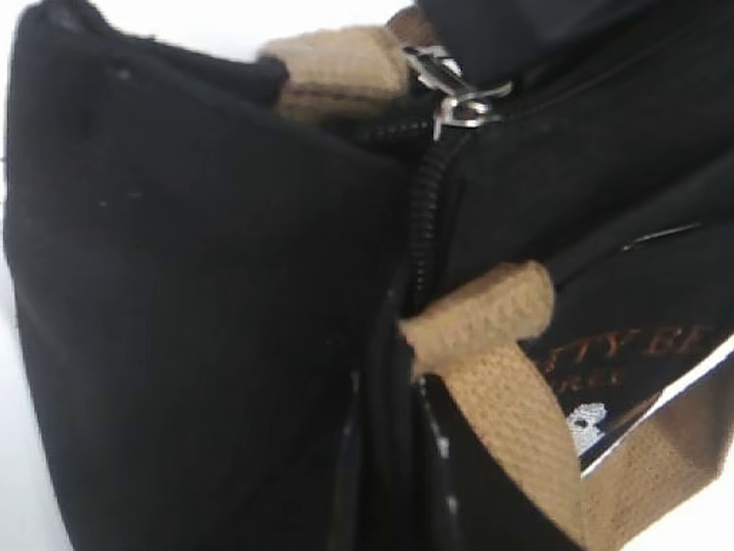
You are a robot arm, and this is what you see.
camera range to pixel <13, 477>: 236 millimetres.
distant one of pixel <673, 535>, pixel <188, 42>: Pixel <188, 42>.
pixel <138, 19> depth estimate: 320 millimetres.
